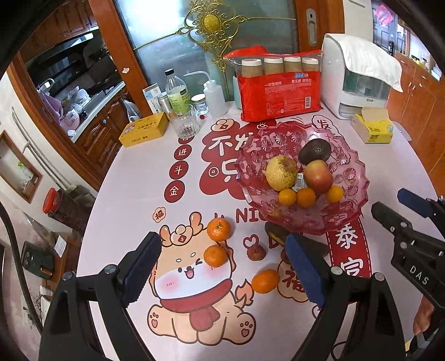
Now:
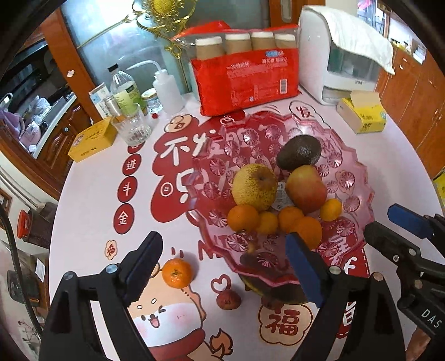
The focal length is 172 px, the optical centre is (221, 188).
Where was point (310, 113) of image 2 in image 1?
[328, 125]
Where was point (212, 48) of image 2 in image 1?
[254, 69]
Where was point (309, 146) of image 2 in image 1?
[322, 147]
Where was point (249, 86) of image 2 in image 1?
[280, 101]
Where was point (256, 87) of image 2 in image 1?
[286, 102]
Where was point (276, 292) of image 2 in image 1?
hidden
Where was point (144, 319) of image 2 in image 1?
[180, 271]
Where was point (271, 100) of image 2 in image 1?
[297, 113]
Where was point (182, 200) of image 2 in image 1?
[226, 180]
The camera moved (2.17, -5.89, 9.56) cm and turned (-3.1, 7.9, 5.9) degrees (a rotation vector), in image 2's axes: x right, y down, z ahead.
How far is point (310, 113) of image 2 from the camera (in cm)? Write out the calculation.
In image 1: (328, 125)
Lens distortion: too large to triangulate
Depth ≈ 37.0 cm
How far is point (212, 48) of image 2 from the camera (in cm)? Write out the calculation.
In image 1: (254, 69)
Lens distortion: too large to triangulate
Depth ≈ 25.5 cm
